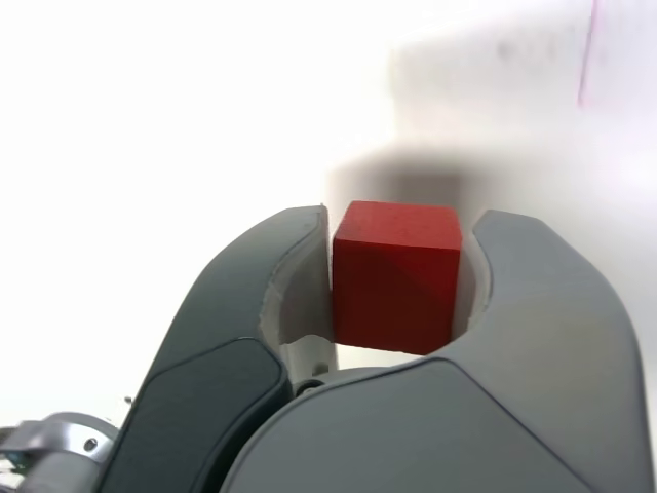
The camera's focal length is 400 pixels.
1. Which of these two is further from the camera: point [468, 99], point [387, 419]?
point [468, 99]
2. What's the camera depth reading for point [38, 185]? Don't use digits.
ten inches
3. Compare the depth of point [482, 63] and point [33, 458]; which is closer to the camera?
point [482, 63]
4. If I drew a straight line from point [38, 185] to point [33, 458], how long would it be? Don't use digits.
ten inches
